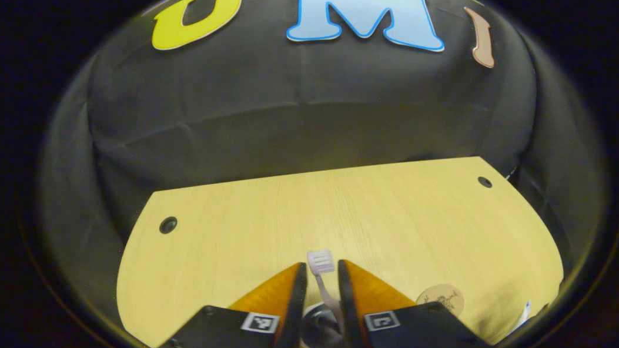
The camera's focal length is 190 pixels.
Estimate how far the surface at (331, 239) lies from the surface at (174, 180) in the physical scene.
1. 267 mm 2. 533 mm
2
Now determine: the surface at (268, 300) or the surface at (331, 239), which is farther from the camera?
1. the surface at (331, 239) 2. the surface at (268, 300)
1
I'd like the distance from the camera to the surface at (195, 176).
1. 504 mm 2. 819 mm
1
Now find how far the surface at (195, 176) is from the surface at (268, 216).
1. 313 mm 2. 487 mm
1
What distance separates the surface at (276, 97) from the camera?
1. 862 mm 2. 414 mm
2
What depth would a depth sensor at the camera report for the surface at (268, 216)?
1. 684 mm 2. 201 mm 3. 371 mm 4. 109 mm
3
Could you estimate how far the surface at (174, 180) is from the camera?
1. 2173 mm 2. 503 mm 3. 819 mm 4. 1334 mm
2
